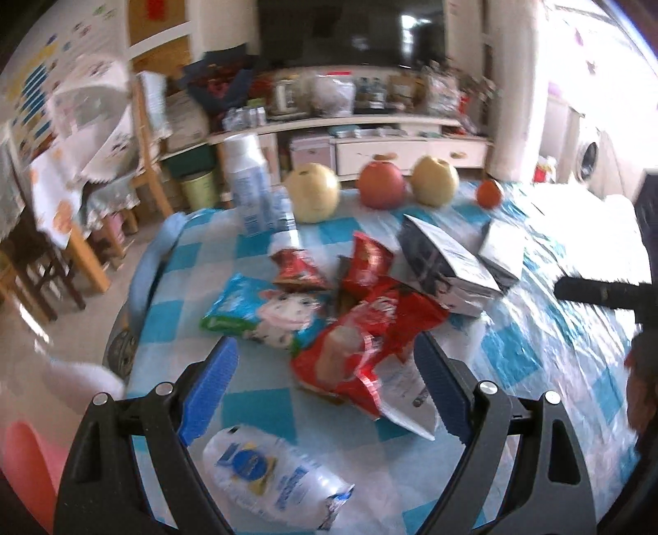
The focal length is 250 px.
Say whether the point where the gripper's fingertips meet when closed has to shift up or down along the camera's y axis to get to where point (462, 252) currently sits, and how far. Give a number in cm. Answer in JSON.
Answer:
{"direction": "up", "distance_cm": 5.0}

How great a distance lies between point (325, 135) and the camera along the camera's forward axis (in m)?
1.168

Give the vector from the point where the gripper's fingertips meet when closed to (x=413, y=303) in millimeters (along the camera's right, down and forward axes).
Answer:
(59, -12, 29)

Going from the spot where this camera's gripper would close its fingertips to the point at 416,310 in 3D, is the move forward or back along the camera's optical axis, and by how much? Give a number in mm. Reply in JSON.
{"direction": "forward", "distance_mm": 28}

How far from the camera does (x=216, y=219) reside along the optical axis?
1.238ft

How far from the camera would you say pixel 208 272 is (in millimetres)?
279

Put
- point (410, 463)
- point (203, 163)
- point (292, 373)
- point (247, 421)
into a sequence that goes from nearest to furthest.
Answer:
point (410, 463)
point (247, 421)
point (292, 373)
point (203, 163)

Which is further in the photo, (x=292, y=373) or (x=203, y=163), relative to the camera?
(x=203, y=163)

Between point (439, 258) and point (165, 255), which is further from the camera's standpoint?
point (165, 255)

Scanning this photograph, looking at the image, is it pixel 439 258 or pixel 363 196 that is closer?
pixel 439 258

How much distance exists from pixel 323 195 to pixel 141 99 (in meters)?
1.101

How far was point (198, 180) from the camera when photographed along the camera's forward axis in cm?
118.6

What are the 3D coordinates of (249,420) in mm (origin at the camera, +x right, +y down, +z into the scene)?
(-56, 111, 154)

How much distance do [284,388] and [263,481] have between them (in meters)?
0.076

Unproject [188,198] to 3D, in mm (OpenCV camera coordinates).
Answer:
(-786, -406, 1262)

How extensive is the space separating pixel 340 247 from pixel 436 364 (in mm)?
226

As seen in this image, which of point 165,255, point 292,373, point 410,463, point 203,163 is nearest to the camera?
point 410,463

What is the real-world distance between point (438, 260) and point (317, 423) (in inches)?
6.08

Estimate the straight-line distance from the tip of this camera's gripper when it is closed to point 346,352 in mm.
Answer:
26

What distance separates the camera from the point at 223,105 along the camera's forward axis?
0.996 metres

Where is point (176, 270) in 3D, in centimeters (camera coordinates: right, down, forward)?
(-19.3, 0.3, 28.6)

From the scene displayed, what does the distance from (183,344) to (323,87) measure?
1.249m

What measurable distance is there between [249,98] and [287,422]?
145.4 centimetres

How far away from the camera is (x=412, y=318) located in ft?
0.519

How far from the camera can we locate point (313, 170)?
30.9cm

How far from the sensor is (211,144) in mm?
1074

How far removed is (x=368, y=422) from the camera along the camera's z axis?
0.495ft
